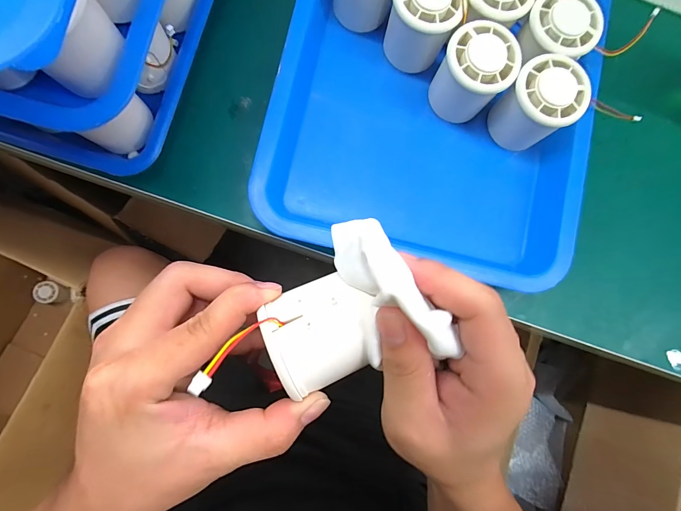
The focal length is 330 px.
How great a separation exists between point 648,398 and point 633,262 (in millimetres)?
543

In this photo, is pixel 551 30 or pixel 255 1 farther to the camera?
pixel 255 1

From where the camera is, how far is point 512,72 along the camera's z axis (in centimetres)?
25.3

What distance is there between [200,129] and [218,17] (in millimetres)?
104

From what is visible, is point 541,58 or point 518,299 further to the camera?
point 518,299

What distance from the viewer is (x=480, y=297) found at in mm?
132

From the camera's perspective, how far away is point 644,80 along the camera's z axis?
322 mm

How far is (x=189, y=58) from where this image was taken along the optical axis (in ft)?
0.882

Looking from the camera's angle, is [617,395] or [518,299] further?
[617,395]

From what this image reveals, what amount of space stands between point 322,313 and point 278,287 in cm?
2.8

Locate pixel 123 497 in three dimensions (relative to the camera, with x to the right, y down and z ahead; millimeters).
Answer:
(-92, 103, 140)

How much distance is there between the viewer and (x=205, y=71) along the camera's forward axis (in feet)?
0.966

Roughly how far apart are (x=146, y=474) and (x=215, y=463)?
28 mm

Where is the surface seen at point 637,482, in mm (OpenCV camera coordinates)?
(586, 448, 652)

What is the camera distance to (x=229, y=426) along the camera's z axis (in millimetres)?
153

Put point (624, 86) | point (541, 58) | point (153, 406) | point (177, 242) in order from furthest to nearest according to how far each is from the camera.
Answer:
point (177, 242)
point (624, 86)
point (541, 58)
point (153, 406)

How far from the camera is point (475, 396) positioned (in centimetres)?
14.0

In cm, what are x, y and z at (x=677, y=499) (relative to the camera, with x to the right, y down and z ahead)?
(61.7, 44.7, 60.5)

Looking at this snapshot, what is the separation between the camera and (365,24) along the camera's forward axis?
0.297 m

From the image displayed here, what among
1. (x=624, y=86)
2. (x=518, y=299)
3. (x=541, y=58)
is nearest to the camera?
(x=541, y=58)

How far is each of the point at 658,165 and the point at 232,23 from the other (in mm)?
426

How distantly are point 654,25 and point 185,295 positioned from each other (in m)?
0.460

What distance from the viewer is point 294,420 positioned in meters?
0.154
